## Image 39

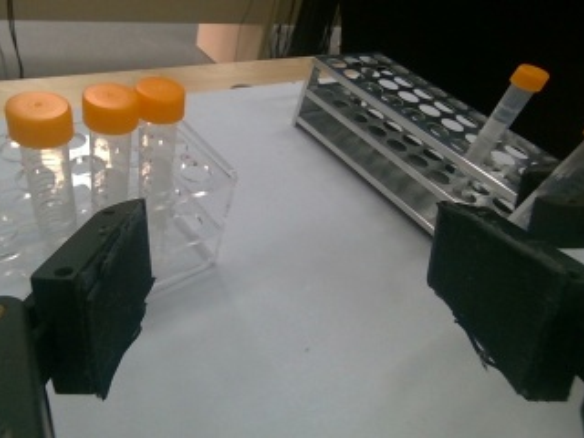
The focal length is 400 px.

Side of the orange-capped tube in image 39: left.
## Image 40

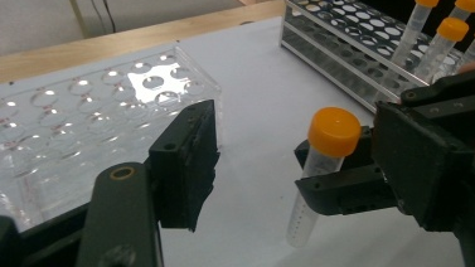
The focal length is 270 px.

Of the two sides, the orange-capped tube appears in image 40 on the right.
